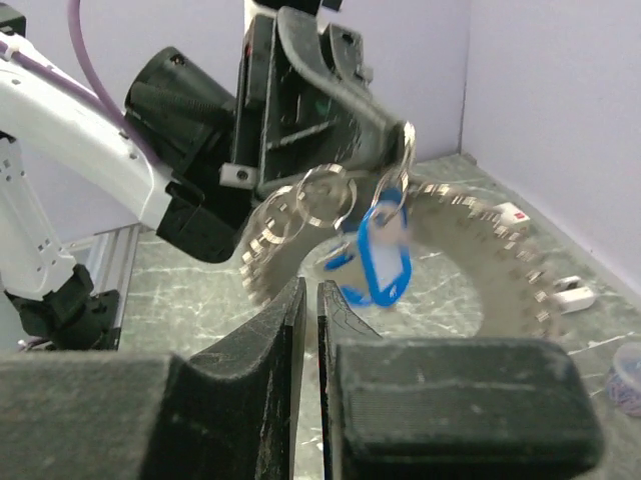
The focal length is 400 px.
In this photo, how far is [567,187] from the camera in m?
0.630

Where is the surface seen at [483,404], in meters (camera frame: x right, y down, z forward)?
(0.012, 0.013, 0.031)

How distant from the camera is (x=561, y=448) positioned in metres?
0.028

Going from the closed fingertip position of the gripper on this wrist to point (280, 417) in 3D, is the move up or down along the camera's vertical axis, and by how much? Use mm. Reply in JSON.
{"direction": "down", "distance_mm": 18}

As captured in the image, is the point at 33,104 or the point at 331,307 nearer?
the point at 331,307

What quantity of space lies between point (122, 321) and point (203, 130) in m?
0.472

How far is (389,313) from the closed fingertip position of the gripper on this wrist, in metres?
0.434

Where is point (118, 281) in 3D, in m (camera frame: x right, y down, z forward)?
(-0.369, 0.078, 0.689)

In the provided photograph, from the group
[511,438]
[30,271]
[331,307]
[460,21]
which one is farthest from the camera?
[460,21]

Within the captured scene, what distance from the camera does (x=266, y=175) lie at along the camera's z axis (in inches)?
7.67

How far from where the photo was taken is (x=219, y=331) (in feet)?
1.898

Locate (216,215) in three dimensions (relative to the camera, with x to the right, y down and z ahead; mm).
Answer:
(-88, -17, 311)

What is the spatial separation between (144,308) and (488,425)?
68.6 centimetres

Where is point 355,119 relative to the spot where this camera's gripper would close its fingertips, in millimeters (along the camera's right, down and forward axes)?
(14, -63, 5)

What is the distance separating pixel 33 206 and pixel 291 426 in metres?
0.459

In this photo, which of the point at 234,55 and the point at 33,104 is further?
the point at 234,55

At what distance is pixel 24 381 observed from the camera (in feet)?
0.105

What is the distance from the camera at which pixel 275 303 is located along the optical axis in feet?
0.370

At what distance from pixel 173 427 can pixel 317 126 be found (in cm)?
15.9

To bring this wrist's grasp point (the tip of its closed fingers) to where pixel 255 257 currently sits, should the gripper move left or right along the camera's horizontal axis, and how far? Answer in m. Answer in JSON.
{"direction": "left", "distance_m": 0.024}

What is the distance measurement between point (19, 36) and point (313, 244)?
322 millimetres

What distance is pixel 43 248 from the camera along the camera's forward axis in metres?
0.450

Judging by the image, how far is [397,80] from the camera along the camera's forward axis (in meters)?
0.772

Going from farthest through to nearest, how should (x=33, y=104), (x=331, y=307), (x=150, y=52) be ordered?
(x=150, y=52) → (x=33, y=104) → (x=331, y=307)

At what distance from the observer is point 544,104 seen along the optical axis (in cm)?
62.4

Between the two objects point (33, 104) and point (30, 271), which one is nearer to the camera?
point (33, 104)
